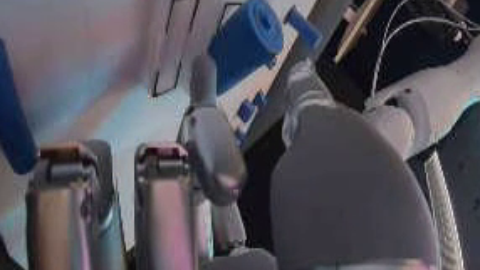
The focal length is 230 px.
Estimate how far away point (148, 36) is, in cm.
11.5
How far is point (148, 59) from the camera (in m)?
0.125
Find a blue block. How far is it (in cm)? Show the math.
Position in the image: (250, 41)
Edges: (221, 26), (260, 65)
Size in pixels = √((260 - 221)² + (65 - 26)²) = 55 px
True size ≈ 3.0 cm
Depth = focal length · true size / size in pixels = 230 · 3.0 / 55 = 12.5 cm
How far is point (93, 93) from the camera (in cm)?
10.4
